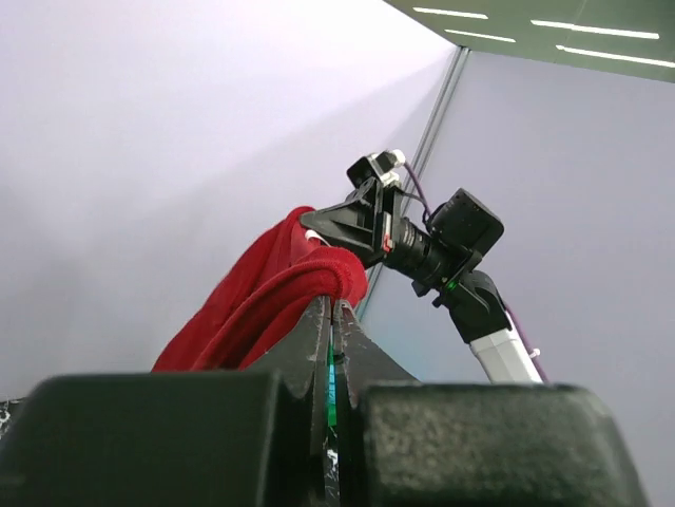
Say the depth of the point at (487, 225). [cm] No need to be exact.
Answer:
46cm
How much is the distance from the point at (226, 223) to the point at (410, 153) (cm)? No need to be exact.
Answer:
55cm
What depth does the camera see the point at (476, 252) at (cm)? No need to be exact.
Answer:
47cm
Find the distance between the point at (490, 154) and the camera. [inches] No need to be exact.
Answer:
40in
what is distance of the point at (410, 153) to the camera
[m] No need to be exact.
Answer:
1.14m
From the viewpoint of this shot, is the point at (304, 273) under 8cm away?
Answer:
no
